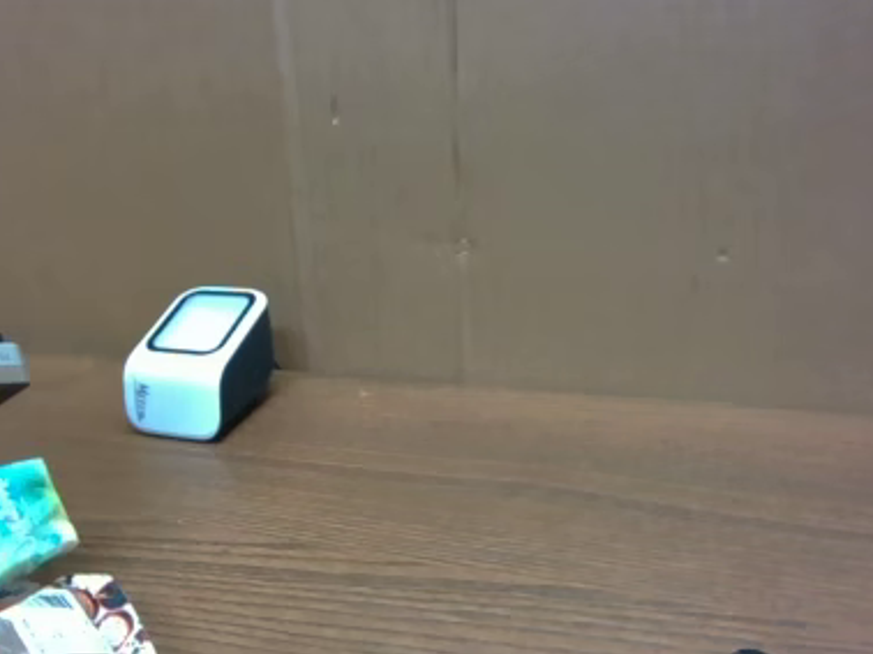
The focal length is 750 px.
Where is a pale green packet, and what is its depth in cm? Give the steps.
Location: (21, 528)
Endpoints: (6, 466), (27, 572)
Size in pixels = sqrt((27 - 6)**2 + (572 - 466)**2) = 108 px
Physical size ~ 5.2 cm
Depth = focal length * physical size / size in pixels = 750 * 5.2 / 108 = 36.1 cm
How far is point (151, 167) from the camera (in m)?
0.690
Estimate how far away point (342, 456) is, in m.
0.549
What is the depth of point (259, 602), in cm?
40.6
